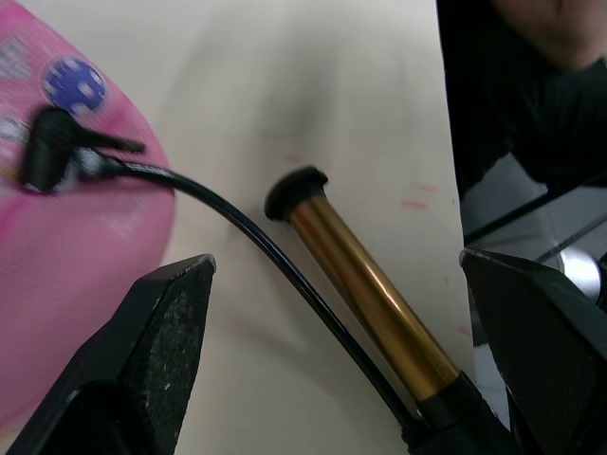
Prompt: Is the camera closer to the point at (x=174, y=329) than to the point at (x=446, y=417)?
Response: yes

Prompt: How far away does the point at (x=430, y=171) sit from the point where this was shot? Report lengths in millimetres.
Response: 312

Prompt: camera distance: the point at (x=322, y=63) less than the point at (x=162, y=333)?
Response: no

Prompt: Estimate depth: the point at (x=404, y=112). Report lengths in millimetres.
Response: 349

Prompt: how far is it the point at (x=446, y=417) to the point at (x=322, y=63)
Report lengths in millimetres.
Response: 324

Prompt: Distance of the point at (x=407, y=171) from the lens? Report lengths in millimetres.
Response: 306

